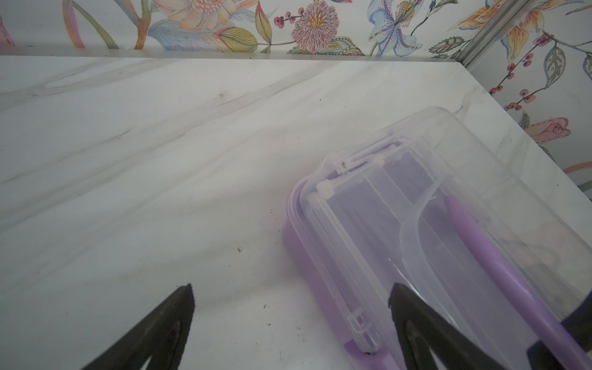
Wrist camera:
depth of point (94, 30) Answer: About 0.289 m.
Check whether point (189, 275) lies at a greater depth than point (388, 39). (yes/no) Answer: No.
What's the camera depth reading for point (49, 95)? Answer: About 0.234 m.
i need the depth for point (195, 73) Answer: About 0.301 m.
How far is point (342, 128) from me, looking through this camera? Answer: About 0.318 m.
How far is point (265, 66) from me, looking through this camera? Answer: About 0.345 m.
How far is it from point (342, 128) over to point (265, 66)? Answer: About 0.161 m.
